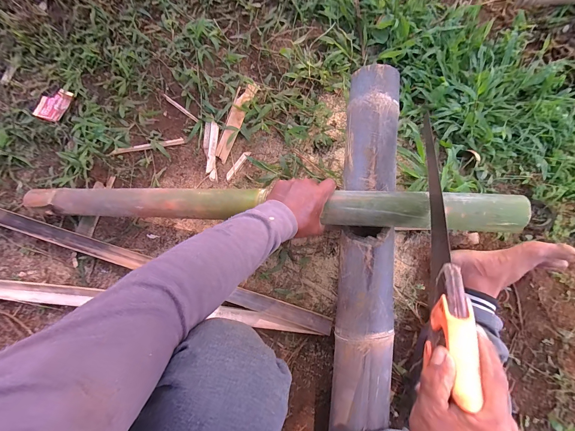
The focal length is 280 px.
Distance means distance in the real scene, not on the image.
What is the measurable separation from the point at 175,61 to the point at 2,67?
46.2 cm

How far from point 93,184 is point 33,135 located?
7.97 inches

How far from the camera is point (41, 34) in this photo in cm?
74.8

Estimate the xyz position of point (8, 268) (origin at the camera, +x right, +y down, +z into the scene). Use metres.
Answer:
(-0.623, 0.119, 0.623)

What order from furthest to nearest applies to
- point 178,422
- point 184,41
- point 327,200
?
1. point 184,41
2. point 327,200
3. point 178,422

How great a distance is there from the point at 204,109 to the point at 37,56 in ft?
1.581

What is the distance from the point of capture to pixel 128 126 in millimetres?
685

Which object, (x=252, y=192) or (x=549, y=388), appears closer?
(x=252, y=192)

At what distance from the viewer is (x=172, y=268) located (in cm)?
27.6

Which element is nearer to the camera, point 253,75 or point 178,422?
point 178,422

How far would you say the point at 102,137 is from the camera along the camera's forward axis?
0.666m

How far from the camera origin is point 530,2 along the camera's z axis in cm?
72.6

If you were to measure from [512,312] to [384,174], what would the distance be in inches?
16.30

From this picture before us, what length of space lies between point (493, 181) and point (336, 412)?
58.3 cm

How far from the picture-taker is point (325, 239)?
0.627 m

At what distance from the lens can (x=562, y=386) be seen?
55.2 centimetres

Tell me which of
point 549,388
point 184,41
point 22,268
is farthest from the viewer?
point 184,41

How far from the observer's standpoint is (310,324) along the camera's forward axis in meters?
0.559

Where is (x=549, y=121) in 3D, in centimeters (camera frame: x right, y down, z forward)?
(57.7, -20.6, 61.5)

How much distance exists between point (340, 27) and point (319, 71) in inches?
5.52

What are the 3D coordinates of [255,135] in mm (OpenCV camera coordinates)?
(-80, -197, 690)

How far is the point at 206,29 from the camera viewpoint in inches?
28.35

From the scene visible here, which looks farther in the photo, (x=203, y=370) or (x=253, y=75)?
(x=253, y=75)
